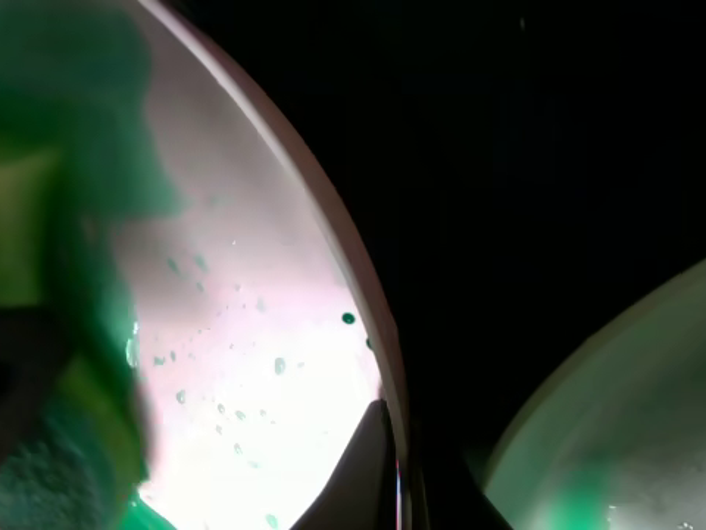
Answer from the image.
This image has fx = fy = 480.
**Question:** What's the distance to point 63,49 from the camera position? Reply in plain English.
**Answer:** 4 inches from the camera.

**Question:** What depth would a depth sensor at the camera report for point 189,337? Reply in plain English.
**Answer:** The depth is 5 inches.

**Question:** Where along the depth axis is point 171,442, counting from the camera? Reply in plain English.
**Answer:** Roughly 5 inches from the viewpoint.

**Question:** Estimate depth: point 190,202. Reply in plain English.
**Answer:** Looks like 4 inches.

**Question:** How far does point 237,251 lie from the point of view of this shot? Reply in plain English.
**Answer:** 4 inches.

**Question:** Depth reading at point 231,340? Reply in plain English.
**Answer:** Point 231,340 sits about 5 inches away.

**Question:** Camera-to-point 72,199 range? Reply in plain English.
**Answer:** Estimated at 5 inches.

